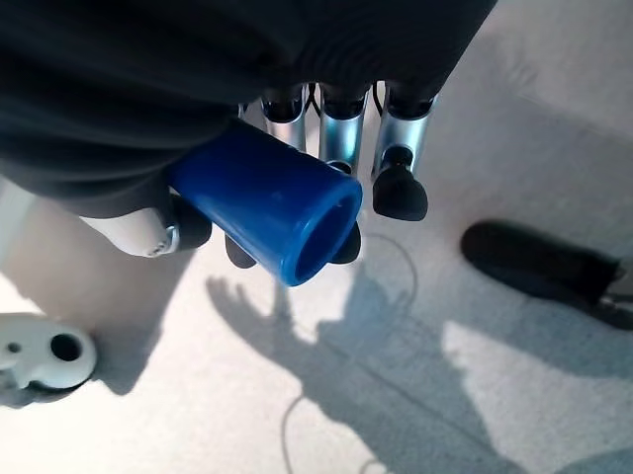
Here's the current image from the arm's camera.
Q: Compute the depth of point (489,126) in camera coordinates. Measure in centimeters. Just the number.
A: 40.5
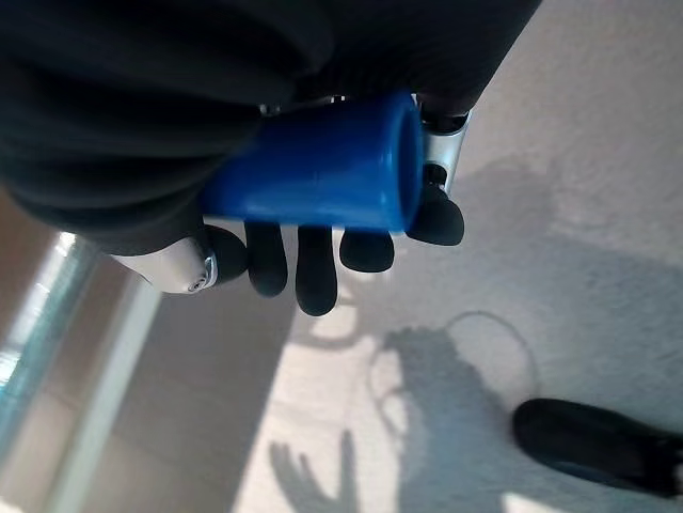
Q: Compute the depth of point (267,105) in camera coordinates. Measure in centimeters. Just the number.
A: 6.7
